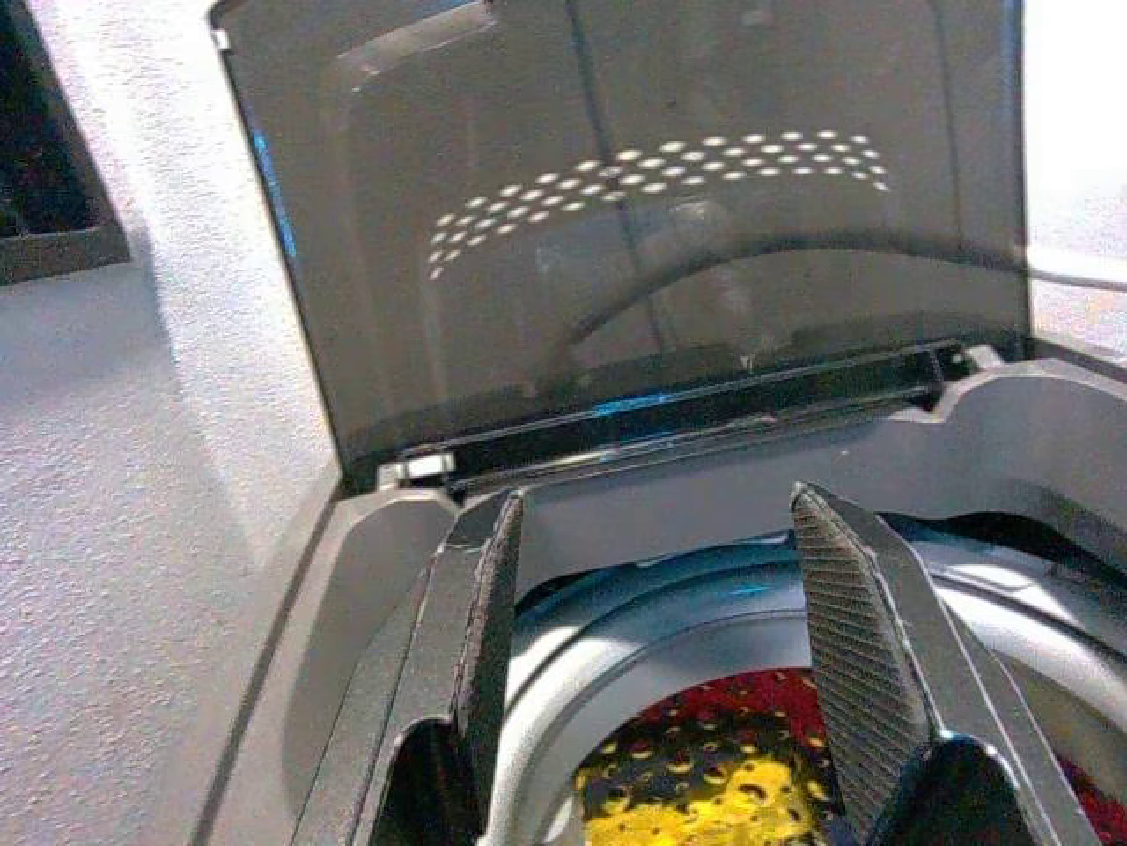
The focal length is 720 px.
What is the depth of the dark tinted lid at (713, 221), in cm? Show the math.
Physical span ≈ 40.2 cm
Edges: (280, 234), (1022, 212)
Span in the image = √((1022 - 280)² + (234 - 212)²) = 742 px
Depth = focal length · physical span / span in the image = 720 · 40.2 / 742 = 39.0 cm
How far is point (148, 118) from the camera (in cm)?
46.8
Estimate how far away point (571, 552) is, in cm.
43.6
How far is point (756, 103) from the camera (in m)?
0.369
